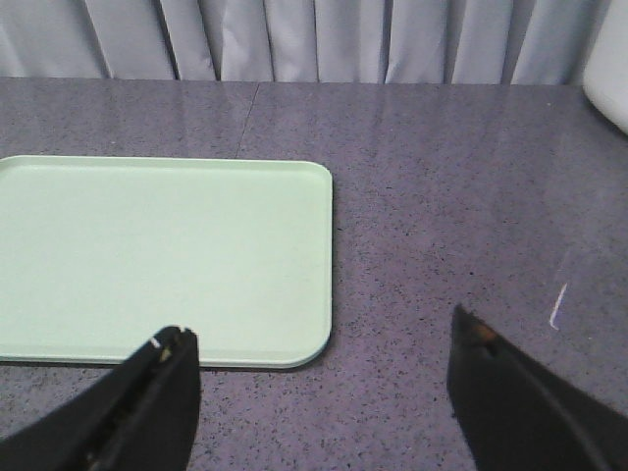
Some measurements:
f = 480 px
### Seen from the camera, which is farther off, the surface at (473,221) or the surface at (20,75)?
surface at (20,75)

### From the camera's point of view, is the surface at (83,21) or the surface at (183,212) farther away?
surface at (83,21)

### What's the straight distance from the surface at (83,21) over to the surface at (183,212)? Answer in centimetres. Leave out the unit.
40.2

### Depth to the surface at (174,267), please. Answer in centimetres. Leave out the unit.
41.5

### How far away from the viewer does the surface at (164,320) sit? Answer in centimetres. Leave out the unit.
37.1

